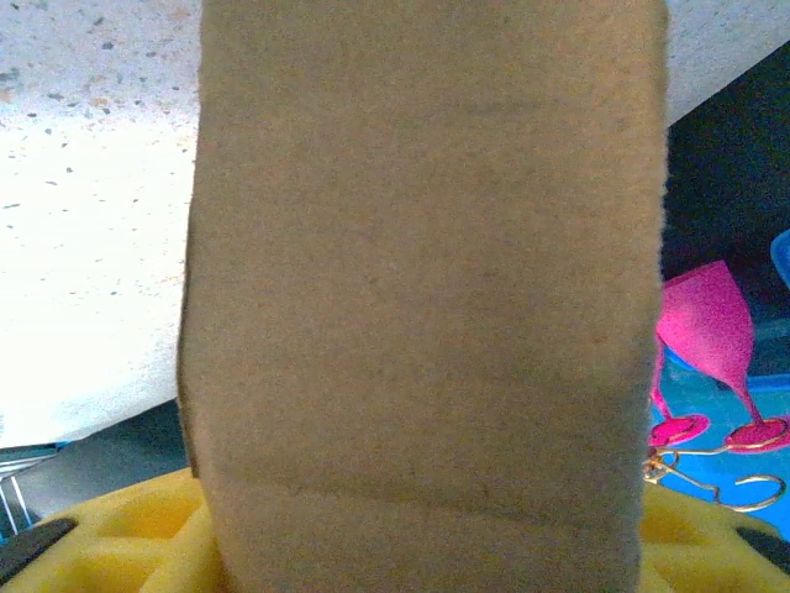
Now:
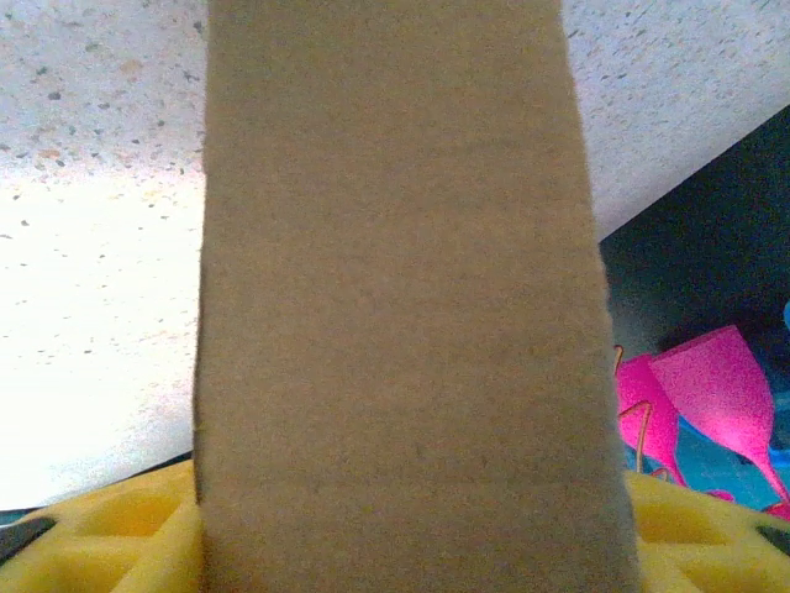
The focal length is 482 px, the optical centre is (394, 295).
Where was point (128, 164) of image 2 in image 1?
[167, 111]
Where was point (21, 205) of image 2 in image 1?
[67, 153]
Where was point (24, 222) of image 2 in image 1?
[68, 169]
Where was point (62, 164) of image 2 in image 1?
[107, 112]
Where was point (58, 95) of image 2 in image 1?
[109, 44]
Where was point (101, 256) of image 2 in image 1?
[135, 200]
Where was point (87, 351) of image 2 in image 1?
[113, 292]
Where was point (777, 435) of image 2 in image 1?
[754, 363]
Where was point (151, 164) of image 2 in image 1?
[187, 111]
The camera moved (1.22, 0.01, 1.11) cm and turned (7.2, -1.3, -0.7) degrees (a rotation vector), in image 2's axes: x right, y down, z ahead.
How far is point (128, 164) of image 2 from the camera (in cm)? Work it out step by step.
In image 1: (167, 111)
Lens distortion: small
With the camera's turn undone = (167, 111) rotated by (-7.2, 1.3, 0.7) degrees = (190, 176)
Parallax in x = 190 - 128 = 62 px
Pixels from centre = 190 - 394 = -204 px
Depth = (focal length * move right - pixels from centre * move ahead) / parallax = (482 * 1.22 - (-204) * 1.11) / 62 = (588.04 - (-226.44)) / 62 = 814.48 / 62 = 13.1 cm
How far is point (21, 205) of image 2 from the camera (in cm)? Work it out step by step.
In image 1: (67, 153)
Lens distortion: small
With the camera's turn undone = (67, 153) rotated by (-7.2, 1.3, 0.7) degrees = (93, 215)
Parallax in x = 93 - 21 = 72 px
Pixels from centre = 93 - 394 = -301 px
Depth = (focal length * move right - pixels from centre * move ahead) / parallax = (482 * 1.22 - (-301) * 1.11) / 72 = (588.04 - (-334.11)) / 72 = 922.15 / 72 = 12.8 cm
